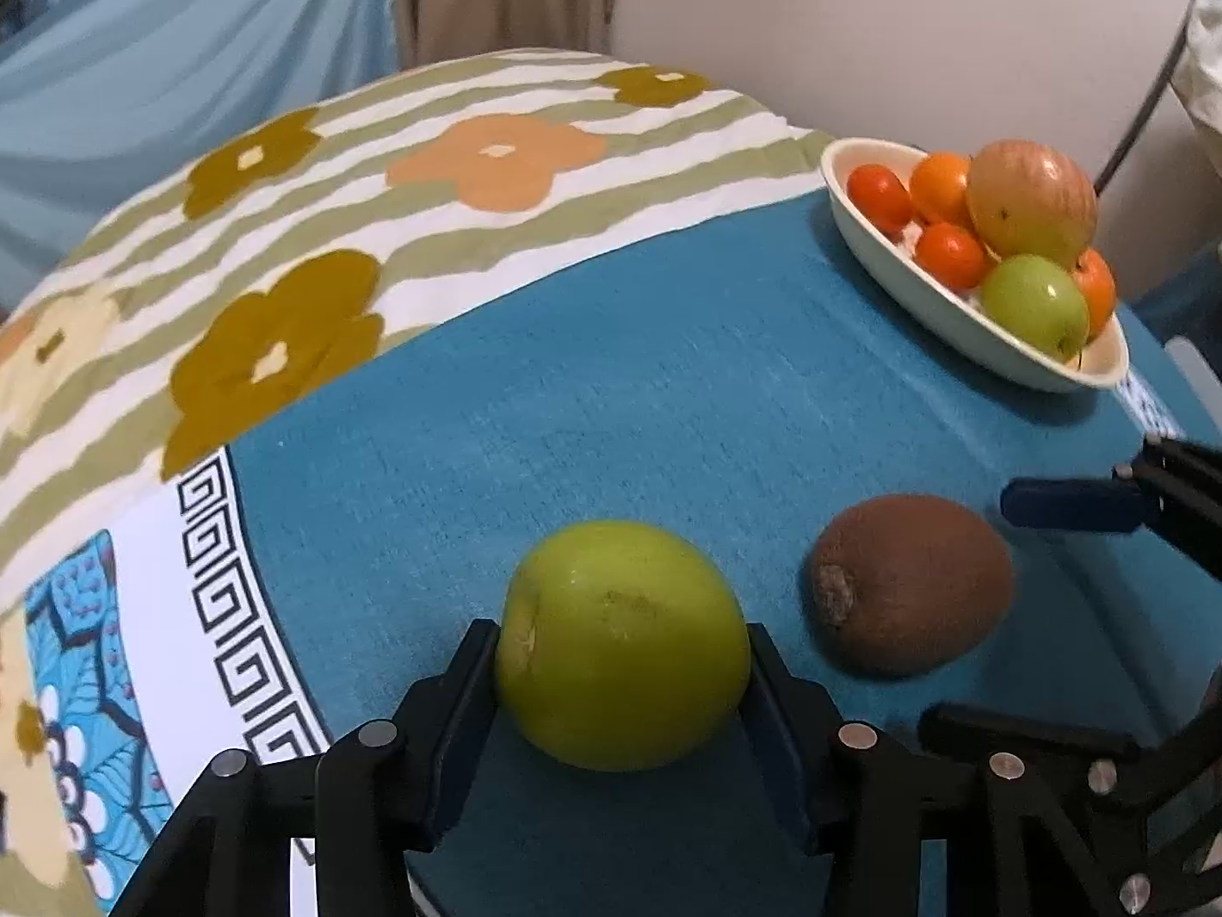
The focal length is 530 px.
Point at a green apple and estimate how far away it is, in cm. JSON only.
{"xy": [625, 653], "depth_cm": 8.5}
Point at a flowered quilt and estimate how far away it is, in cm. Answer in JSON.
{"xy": [386, 209], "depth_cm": 50.5}
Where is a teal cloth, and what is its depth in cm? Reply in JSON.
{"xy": [720, 381], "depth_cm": 17.7}
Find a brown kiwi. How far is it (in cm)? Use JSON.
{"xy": [912, 579], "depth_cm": 10.9}
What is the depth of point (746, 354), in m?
0.185
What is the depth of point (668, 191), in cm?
55.6
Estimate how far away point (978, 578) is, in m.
0.110
